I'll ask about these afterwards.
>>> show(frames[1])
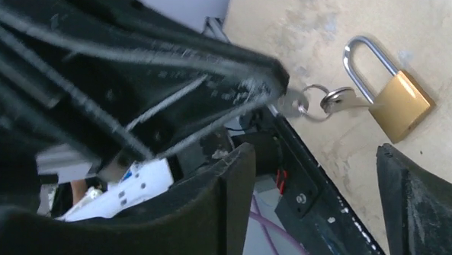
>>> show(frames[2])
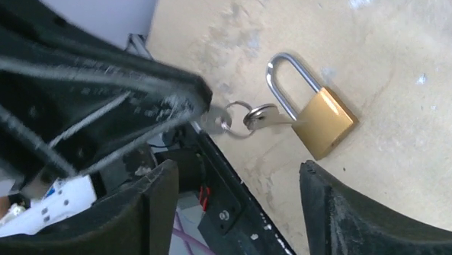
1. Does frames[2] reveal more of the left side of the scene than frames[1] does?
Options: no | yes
no
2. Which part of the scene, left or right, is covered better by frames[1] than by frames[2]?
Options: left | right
left
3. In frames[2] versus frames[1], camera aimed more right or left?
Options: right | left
right
